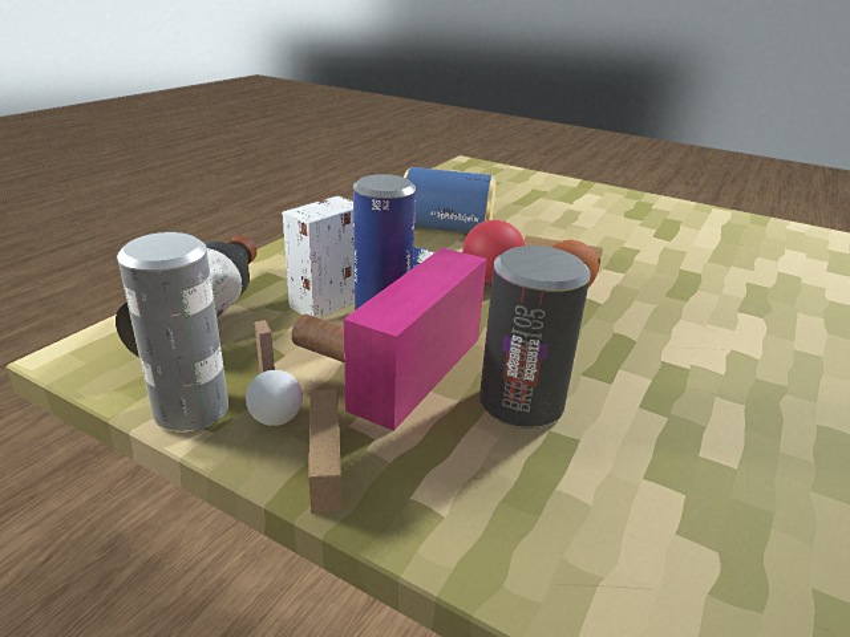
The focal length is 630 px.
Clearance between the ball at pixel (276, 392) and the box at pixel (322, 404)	7 mm
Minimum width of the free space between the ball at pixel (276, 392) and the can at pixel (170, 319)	17 mm
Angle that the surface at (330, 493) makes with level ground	90 degrees
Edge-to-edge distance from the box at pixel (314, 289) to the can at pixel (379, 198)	16 mm
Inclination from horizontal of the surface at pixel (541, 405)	90 degrees
